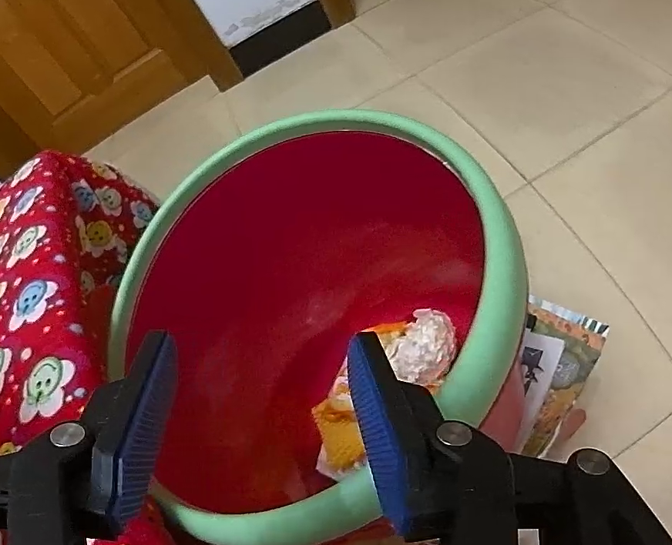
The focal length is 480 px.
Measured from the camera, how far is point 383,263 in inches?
15.03

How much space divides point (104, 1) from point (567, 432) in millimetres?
1745

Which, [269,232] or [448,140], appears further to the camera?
[269,232]

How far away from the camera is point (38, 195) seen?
1.102 feet

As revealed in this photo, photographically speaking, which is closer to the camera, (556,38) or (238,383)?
(238,383)

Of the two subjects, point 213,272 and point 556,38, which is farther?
point 556,38

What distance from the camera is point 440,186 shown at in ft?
0.84

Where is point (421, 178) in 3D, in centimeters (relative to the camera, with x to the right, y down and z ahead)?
(5.0, -5.3, 27.0)

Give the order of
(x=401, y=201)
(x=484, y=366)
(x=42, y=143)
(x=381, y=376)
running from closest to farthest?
(x=381, y=376) < (x=484, y=366) < (x=401, y=201) < (x=42, y=143)

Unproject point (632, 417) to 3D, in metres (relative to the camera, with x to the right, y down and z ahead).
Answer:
(0.420, 0.211, 0.553)

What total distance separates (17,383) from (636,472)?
0.69 meters

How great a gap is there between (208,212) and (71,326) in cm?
12.6

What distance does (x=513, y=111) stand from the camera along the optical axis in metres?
0.96

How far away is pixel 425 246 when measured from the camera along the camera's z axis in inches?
13.81

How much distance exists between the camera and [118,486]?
69 millimetres

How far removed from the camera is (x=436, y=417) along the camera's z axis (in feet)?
0.29

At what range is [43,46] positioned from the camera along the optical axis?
51.98 inches

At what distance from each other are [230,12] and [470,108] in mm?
838

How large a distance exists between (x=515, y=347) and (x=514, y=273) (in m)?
0.03

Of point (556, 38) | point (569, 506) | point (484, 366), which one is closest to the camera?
point (569, 506)

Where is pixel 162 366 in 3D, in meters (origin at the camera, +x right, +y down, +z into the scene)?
(-0.039, 0.022, 0.103)

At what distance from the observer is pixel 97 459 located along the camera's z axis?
0.230 ft

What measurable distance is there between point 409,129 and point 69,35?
1.64 m
